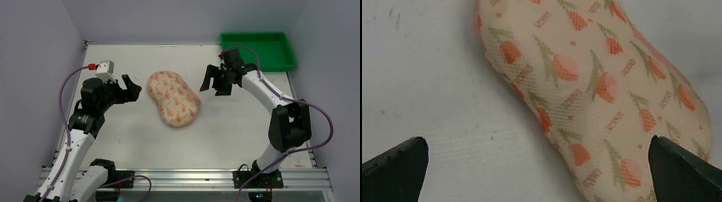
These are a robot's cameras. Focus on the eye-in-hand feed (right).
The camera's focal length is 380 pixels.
The Euclidean distance from the gripper fingertips to the laundry bag @ (586, 74) is 21.5 cm.
